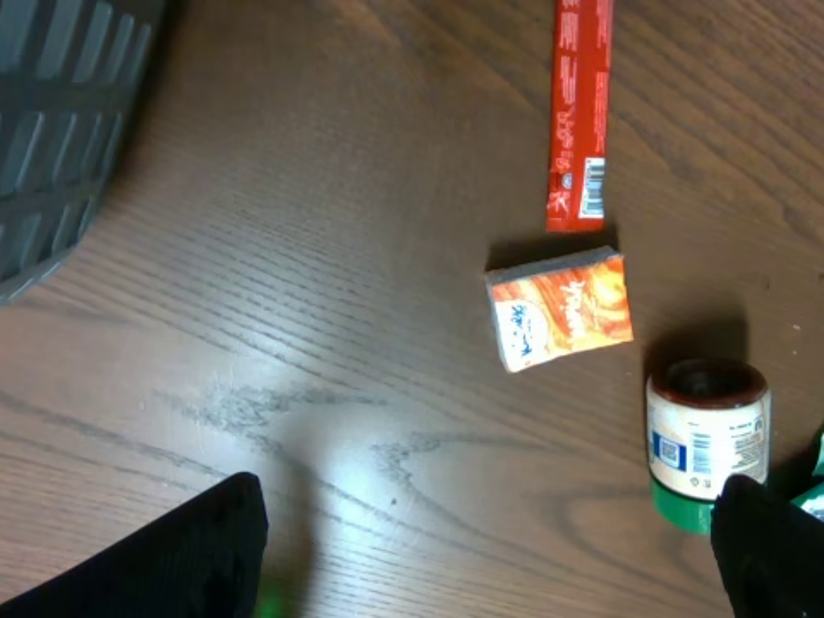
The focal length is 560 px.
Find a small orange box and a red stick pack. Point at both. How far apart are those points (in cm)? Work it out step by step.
Small orange box: at (558, 299), depth: about 29.3 cm
Red stick pack: at (577, 62), depth: about 28.4 cm
Gap across the image: about 12.1 cm
Depth gap = 29.3 - 28.4 = 0.9 cm
Straight-line distance = sqrt(gap across the image^2 + depth gap^2) = sqrt(12.1^2 + 0.9^2) = 12.1 cm
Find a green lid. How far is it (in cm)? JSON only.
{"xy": [684, 512], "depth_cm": 32.1}
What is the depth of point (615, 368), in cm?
34.6
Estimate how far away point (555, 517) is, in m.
0.370
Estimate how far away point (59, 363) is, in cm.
29.1
